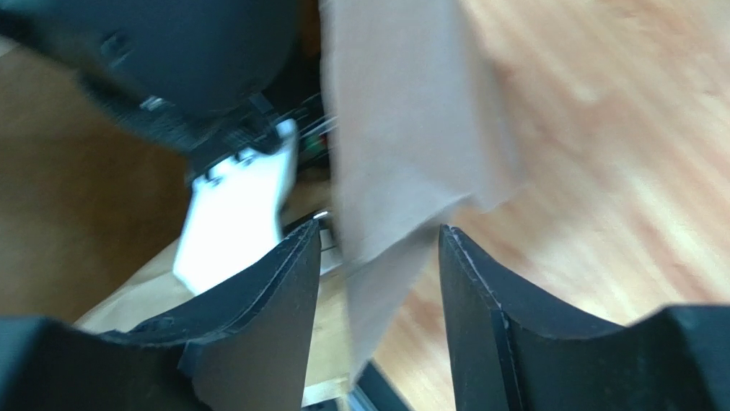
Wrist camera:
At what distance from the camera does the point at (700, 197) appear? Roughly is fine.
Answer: It's 36 centimetres away.
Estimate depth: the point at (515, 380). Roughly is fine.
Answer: Approximately 7 centimetres.
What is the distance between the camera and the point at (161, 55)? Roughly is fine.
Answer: Close to 10 centimetres.
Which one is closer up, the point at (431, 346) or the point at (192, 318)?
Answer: The point at (192, 318) is closest.
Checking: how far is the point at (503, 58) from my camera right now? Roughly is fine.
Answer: It's 39 centimetres away.
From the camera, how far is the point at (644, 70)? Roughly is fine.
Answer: 36 centimetres or so.
